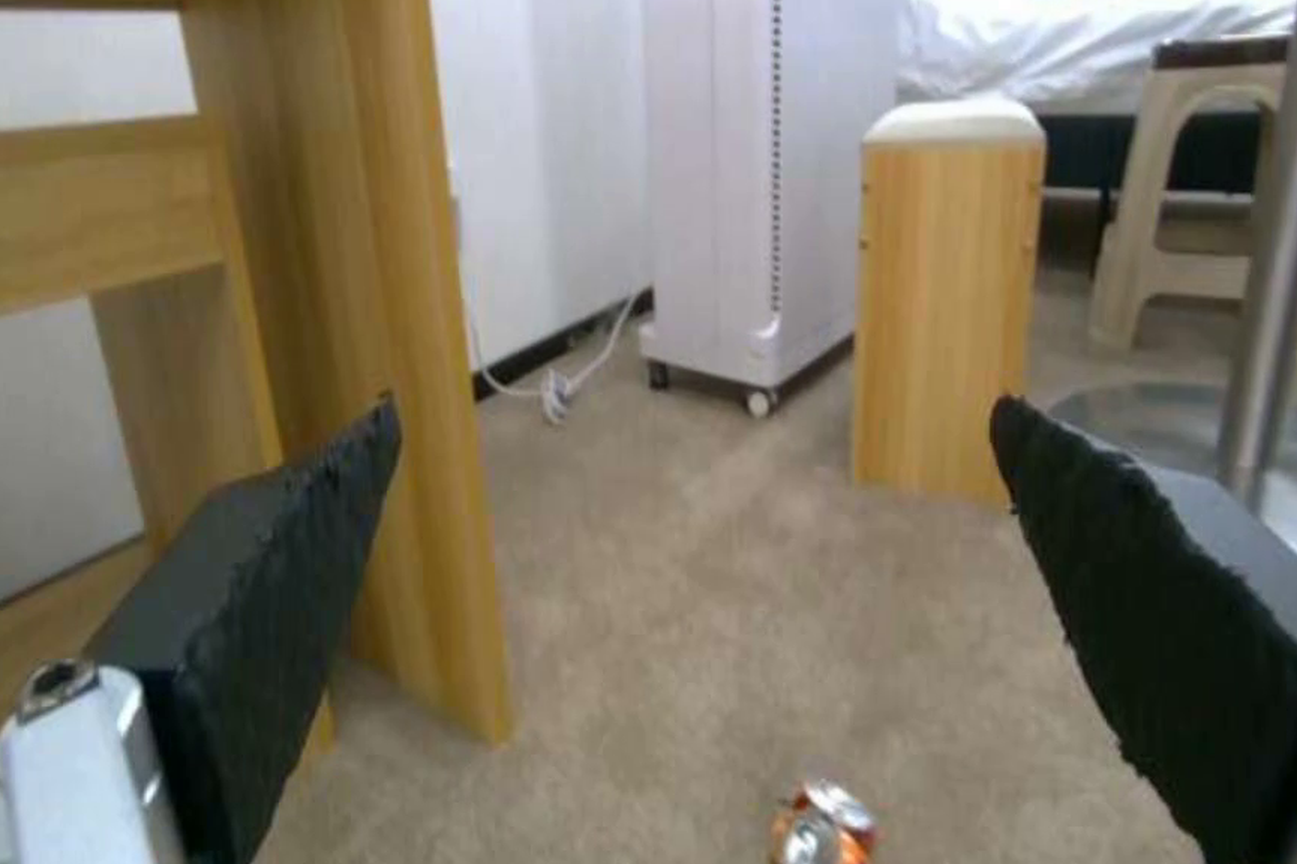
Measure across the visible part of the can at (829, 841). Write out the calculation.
Real size ≈ 8.4 cm
Opposite edges: (774, 841), (876, 841)
Size in pixels = 876 - 774 = 102 px
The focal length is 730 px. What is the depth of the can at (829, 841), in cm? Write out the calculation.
Distance = focal length * real size / size in pixels = 730 * 8.4 / 102 = 60.1 cm
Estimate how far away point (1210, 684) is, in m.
0.082
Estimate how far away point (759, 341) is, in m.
1.327
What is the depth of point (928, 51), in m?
2.127
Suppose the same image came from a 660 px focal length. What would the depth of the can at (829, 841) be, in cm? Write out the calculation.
Distance = focal length * real size / size in pixels = 660 * 8.4 / 102 = 54.4 cm
